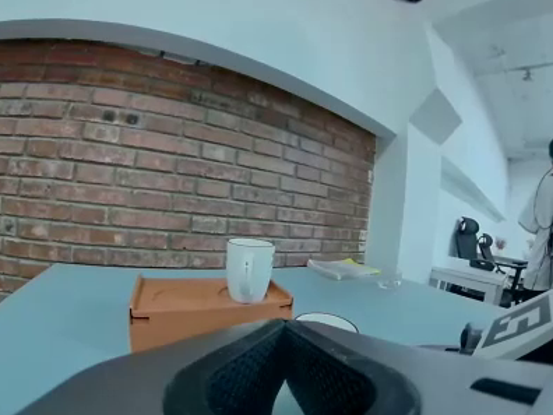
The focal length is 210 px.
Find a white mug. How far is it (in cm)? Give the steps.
Position in the image: (249, 271)
Edges: (226, 270), (271, 270)
Span in pixels = 271 − 226 = 45 px
Real span ≈ 6.7 cm
Depth = focal length × real span / span in pixels = 210 × 6.7 / 45 = 31.3 cm
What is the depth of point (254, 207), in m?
0.729
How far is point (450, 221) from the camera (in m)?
1.626
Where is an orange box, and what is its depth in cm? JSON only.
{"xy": [194, 316], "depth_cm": 25.6}
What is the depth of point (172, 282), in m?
0.337
